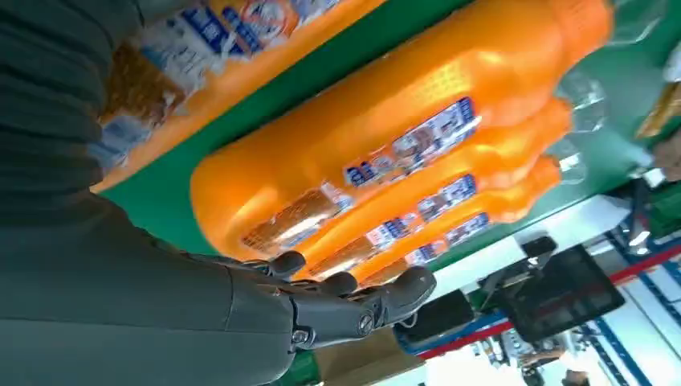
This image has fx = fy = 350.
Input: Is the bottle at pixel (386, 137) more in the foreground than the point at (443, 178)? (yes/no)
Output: yes
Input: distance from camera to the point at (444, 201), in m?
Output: about 0.255 meters
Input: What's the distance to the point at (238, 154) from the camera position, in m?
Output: about 0.191 meters
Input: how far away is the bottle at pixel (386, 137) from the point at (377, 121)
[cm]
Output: about 0.9 centimeters
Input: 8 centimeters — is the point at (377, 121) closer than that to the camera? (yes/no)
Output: no
